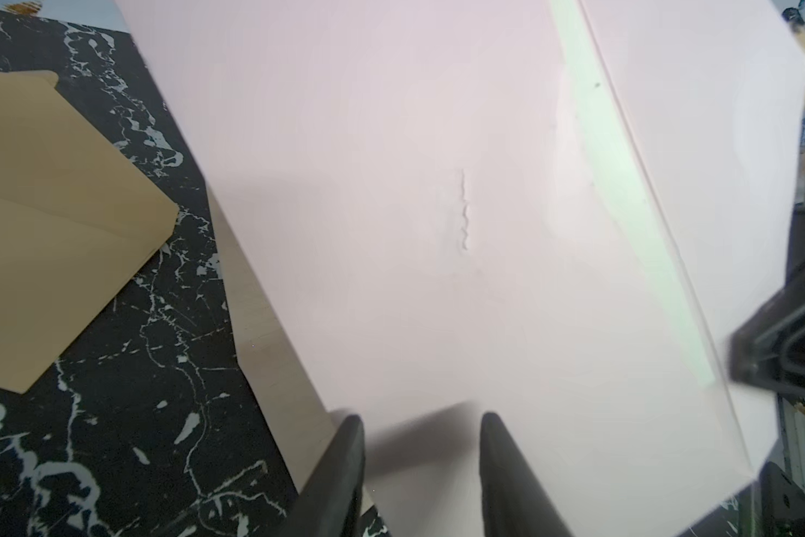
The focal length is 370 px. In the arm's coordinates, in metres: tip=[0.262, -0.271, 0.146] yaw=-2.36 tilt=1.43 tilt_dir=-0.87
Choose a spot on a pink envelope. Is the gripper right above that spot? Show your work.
Pink envelope: pixel (450, 163)
Where the gripper would land: (425, 432)
Offset right in the image ~ -0.020 m, ignoring height (the point only appears right of the landing spot because of the viewpoint)
Offset up in the image ~ 0.032 m
Image right, in the arm's axes = (cos(yaw), sin(yaw)) = (cos(-2.36), sin(-2.36)) = (-0.710, -0.704)
Image up, in the arm's axes = (-sin(yaw), cos(yaw)) = (0.704, -0.710)
Move = offset right * image right + offset up * image up = -0.020 * (-0.710, -0.704) + 0.032 * (0.704, -0.710) = (0.037, -0.009) m
Target = tip + move = (0.262, -0.271) + (0.037, -0.009) = (0.299, -0.280) m
Length of the move = sqrt(0.037**2 + (-0.009)**2) = 0.038 m
Lined up (within 0.02 m)? 0.038 >= 0.02, so no
